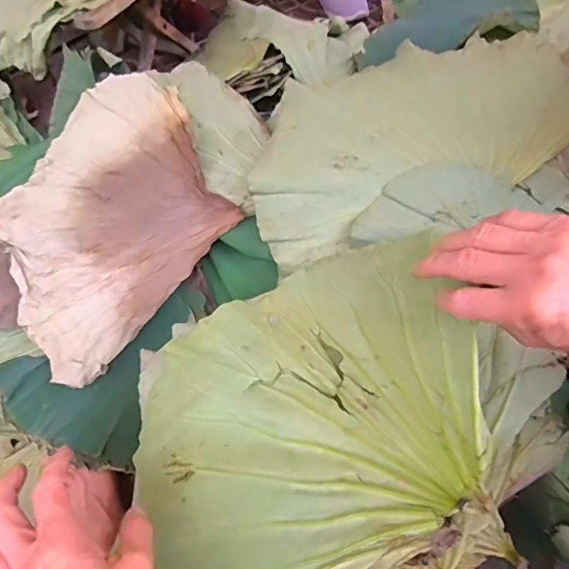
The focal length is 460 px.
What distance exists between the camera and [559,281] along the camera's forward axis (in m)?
0.256

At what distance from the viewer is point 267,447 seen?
1.181 feet

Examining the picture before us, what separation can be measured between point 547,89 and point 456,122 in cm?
15.4

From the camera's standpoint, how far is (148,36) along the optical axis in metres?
1.122

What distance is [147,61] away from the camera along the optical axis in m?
1.134

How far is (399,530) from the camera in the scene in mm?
283

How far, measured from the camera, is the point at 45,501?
0.285m

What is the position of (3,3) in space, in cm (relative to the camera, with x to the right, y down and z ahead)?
(-45.3, -45.2, 81.1)

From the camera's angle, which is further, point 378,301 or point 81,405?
point 81,405

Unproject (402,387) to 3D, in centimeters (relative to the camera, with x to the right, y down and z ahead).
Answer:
(9.0, 7.8, 34.4)

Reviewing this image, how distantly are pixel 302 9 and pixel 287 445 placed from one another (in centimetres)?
136.4

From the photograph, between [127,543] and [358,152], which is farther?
[358,152]

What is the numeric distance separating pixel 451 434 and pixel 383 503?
6.5 cm

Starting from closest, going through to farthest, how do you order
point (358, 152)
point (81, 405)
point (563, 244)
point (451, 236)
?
point (563, 244) → point (451, 236) → point (81, 405) → point (358, 152)

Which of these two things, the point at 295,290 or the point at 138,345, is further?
the point at 138,345

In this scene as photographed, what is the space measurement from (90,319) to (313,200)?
33.4 centimetres

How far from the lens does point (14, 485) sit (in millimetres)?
316

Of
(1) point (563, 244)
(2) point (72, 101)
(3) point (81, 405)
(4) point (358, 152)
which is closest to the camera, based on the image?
(1) point (563, 244)

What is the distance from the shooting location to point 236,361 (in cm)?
41.0

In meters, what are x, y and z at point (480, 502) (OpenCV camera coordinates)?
(0.126, 0.140, 0.282)

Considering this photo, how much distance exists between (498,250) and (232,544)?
0.908 feet

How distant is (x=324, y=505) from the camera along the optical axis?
317 mm

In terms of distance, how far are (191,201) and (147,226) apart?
0.233 feet
